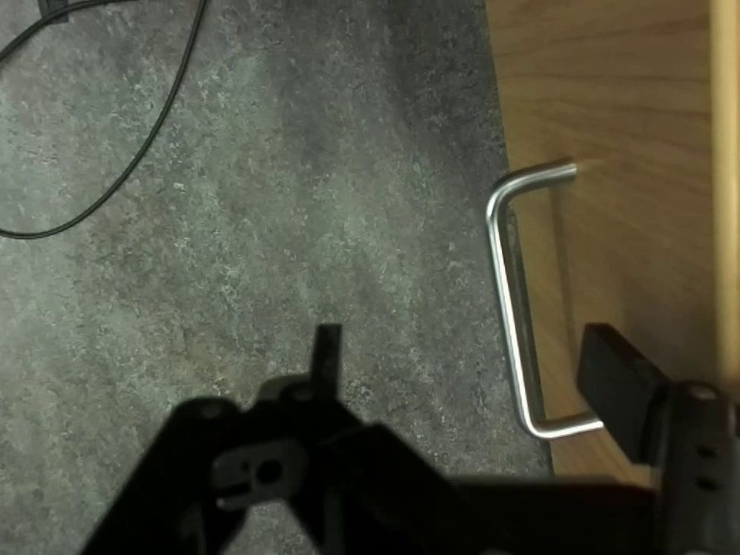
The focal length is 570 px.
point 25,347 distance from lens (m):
1.088
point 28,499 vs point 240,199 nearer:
point 240,199
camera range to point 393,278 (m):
1.083
